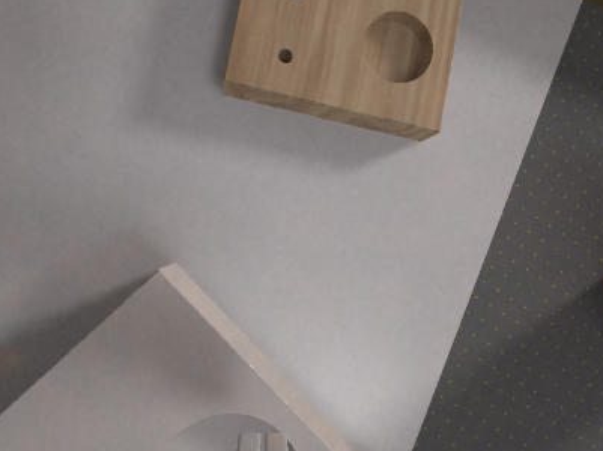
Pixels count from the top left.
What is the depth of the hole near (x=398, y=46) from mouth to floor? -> approx. 1 cm
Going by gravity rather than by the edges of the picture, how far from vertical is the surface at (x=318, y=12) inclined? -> approx. 90°
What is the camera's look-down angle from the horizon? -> approx. 80°
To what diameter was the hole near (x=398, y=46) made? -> approx. 3 cm
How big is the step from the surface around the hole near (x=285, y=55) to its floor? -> approx. 1 cm
